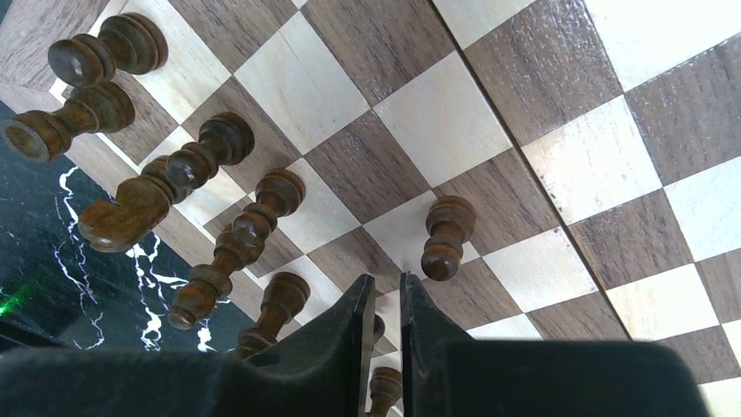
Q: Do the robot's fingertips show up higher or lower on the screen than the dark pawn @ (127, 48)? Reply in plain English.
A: The robot's fingertips are lower in the camera image.
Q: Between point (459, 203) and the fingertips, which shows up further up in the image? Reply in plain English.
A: In the image, point (459, 203) appears further up.
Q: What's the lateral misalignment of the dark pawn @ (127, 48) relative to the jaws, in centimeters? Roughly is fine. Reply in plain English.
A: Centering the tool tip on the dark pawn @ (127, 48) calls for a sideways translation of 7 cm left.
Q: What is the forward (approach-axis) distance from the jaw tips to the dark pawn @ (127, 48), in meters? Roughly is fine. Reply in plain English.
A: In the gripper's forward direction, the gap from the tips to the dark pawn @ (127, 48) measures 0.03 m.
